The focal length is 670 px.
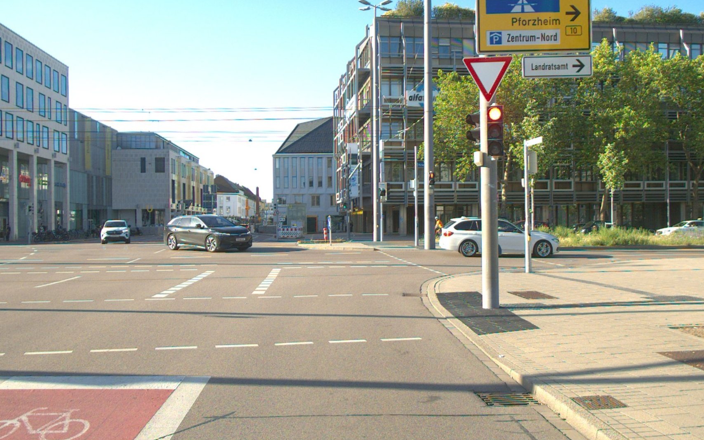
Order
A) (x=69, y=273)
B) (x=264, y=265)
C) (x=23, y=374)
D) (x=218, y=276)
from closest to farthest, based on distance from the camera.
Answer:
(x=23, y=374), (x=218, y=276), (x=69, y=273), (x=264, y=265)

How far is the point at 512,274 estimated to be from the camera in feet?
57.4

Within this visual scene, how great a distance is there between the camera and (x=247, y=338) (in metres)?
8.47

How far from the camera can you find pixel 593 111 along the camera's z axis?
191 feet

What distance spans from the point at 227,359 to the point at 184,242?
75.6ft

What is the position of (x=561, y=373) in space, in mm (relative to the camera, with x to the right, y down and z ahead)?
(1989, 1388, 6344)

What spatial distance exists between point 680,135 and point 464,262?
49.3 meters

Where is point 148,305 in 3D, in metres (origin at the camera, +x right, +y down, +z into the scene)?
(-3.53, 1.40, 11.55)

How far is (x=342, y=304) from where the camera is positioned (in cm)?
1179

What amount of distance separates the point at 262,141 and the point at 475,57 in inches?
1055

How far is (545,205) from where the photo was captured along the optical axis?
6930 centimetres

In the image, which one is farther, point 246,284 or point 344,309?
point 246,284

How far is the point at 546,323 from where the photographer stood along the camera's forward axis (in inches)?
368

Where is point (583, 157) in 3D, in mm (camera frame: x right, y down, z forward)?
(20403, -5249, 58694)

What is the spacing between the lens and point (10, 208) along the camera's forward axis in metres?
70.1

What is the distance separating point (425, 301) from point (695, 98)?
6168cm

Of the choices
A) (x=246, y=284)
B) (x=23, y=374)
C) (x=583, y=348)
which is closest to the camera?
(x=23, y=374)

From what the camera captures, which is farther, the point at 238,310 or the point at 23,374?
the point at 238,310

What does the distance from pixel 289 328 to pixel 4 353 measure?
3.50 metres

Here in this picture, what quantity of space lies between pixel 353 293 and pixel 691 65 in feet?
189

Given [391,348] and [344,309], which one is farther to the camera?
[344,309]

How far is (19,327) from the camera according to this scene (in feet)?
30.0

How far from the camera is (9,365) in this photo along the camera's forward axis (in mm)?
6795
